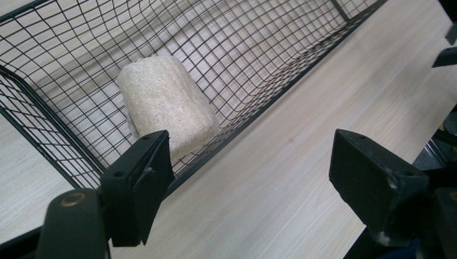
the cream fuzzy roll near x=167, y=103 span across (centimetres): 5.9
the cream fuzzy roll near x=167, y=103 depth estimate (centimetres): 17.6
